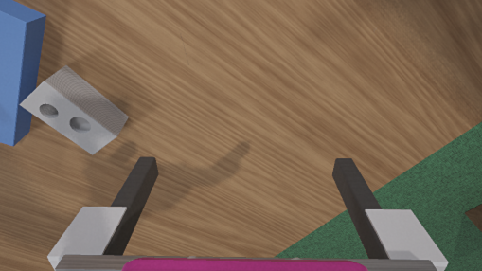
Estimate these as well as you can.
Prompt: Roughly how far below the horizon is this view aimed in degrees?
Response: 52 degrees

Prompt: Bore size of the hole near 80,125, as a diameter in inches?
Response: 0.7 inches

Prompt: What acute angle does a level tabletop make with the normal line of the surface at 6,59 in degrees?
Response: 90 degrees

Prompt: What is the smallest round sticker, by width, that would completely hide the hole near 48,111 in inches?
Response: 0.5 inches

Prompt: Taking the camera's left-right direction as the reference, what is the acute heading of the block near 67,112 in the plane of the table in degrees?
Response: 54 degrees

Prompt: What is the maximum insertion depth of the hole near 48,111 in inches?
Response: 0.4 inches

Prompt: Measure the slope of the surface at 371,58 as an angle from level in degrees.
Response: 0 degrees

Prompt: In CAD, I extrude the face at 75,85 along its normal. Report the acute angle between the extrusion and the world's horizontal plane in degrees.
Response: 0 degrees

